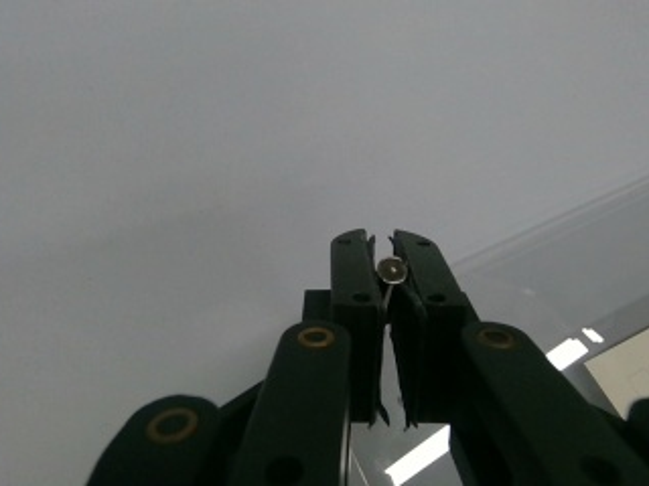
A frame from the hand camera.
[INFO] more remote of the spot at pixel x=341, y=104 and the spot at pixel x=315, y=282: The spot at pixel x=341, y=104
[INFO] distance from camera to the spot at pixel x=41, y=308: 135 mm
[INFO] Distance (the spot at pixel x=41, y=308, the spot at pixel x=69, y=448): 42 mm
[INFO] viewer distance to the spot at pixel x=69, y=448: 125 mm
[INFO] sensor-to-spot at pixel x=165, y=140 distance: 159 mm
[INFO] straight-line distance the spot at pixel x=165, y=140 to the spot at pixel x=315, y=282: 74 mm
[INFO] Euclidean the spot at pixel x=617, y=35–the spot at pixel x=341, y=104: 152 mm
